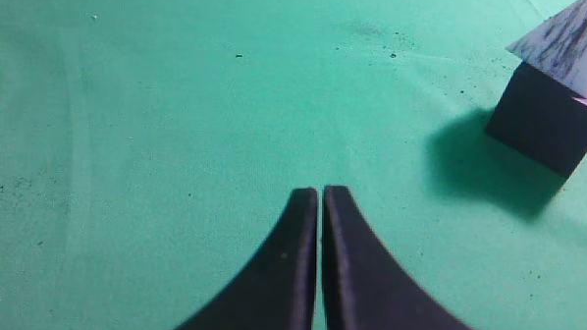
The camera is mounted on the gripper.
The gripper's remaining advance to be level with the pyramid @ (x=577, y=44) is 19.1 cm.
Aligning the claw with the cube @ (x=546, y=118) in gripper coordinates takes 14.5 cm right and 5.2 cm down.
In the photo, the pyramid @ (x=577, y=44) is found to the right of the gripper.
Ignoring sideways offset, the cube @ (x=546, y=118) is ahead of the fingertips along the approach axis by 18.6 cm.
